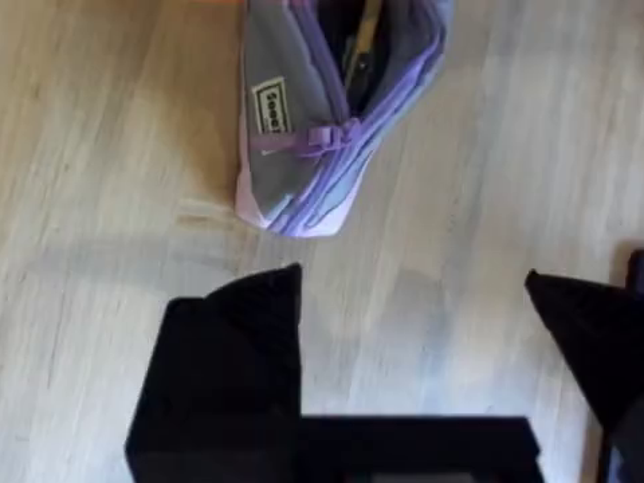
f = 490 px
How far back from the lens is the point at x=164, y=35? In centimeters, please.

31.7 cm.

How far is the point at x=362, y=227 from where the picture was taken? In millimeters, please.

340 mm.

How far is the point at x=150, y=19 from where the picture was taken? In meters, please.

0.315 m.

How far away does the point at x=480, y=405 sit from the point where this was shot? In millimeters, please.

354 mm.

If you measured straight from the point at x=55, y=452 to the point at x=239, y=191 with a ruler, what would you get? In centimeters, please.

19.5 cm.

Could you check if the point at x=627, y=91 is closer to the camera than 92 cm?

Yes.

